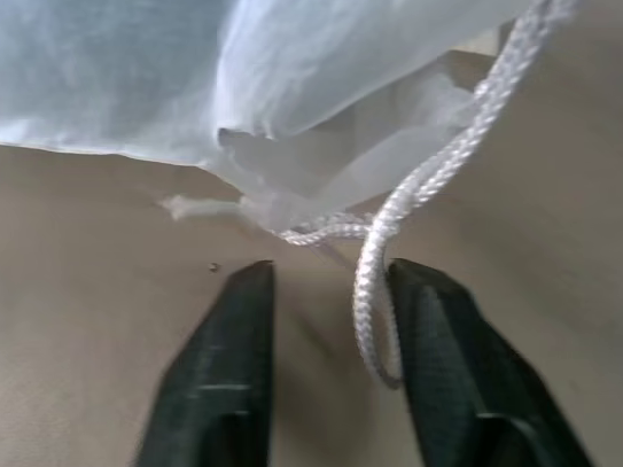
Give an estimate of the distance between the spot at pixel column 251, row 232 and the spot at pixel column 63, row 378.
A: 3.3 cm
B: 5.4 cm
B
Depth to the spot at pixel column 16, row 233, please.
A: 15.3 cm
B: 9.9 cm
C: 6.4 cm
B
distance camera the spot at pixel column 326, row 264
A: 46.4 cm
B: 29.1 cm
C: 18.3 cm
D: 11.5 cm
D
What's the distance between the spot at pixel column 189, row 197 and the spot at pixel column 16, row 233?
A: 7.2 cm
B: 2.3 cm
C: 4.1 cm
C
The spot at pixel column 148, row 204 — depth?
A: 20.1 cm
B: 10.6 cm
B
